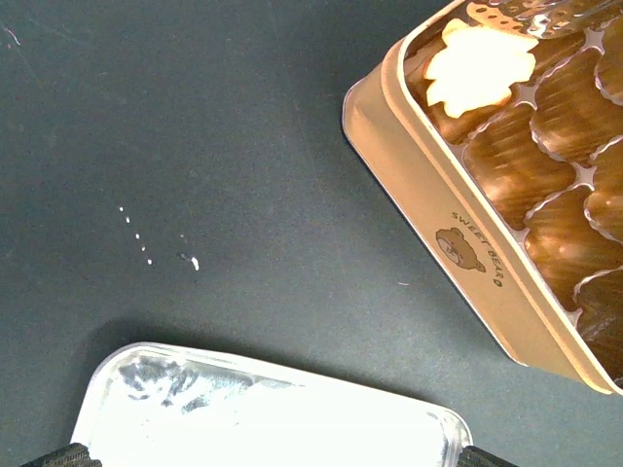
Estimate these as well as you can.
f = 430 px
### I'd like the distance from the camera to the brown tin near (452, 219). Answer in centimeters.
19 centimeters

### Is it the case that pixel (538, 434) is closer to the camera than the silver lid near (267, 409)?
nope

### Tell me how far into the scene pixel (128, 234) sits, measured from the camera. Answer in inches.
7 inches

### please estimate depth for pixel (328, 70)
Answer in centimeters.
21 centimeters

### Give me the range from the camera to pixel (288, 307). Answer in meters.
0.20 meters

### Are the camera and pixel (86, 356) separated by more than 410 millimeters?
nope

